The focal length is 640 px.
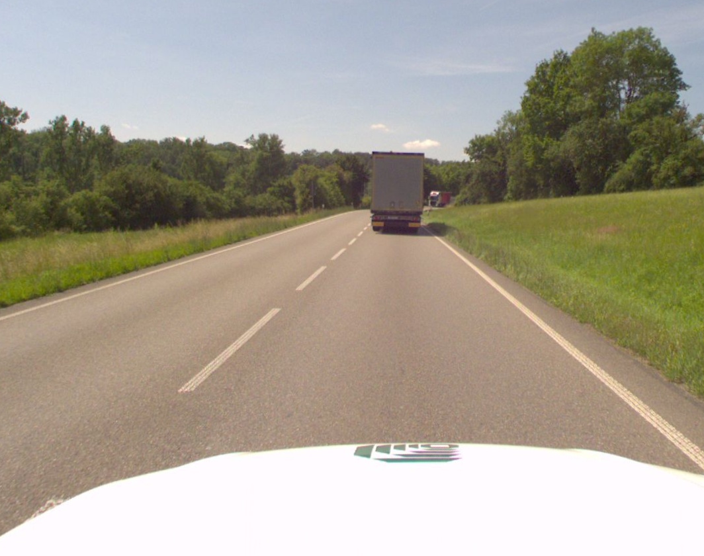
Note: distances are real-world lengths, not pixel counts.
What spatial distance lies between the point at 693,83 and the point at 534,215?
5141 centimetres

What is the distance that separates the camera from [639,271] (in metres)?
12.4

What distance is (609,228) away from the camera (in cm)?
2121

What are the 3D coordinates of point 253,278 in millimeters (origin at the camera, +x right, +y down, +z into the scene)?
(-1840, -16, 12623)

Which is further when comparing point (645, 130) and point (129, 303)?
point (645, 130)

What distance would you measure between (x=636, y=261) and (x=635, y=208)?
15598 mm

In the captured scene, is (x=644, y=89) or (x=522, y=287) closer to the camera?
(x=522, y=287)

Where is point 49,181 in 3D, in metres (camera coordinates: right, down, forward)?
(-27.85, -9.07, 61.28)

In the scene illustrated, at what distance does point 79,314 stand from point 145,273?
15.8ft

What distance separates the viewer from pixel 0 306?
32.6 ft

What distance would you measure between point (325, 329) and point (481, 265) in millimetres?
8132

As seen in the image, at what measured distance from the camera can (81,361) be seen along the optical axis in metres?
6.49

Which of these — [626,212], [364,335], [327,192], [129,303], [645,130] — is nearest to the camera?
[364,335]

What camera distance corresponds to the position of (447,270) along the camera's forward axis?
14.0 m

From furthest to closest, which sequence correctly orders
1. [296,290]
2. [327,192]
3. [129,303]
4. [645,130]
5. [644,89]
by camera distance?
[327,192], [644,89], [645,130], [296,290], [129,303]

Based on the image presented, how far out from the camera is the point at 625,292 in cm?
1018

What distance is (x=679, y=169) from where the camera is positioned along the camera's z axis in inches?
2047

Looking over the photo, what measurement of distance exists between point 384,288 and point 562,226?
1543cm

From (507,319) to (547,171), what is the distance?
7372 centimetres

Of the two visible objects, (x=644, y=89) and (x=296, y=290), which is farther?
(x=644, y=89)

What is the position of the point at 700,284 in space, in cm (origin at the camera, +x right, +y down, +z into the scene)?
(563, 10, 1002)

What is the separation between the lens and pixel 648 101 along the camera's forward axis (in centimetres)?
5706

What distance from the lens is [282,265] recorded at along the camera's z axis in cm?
1518
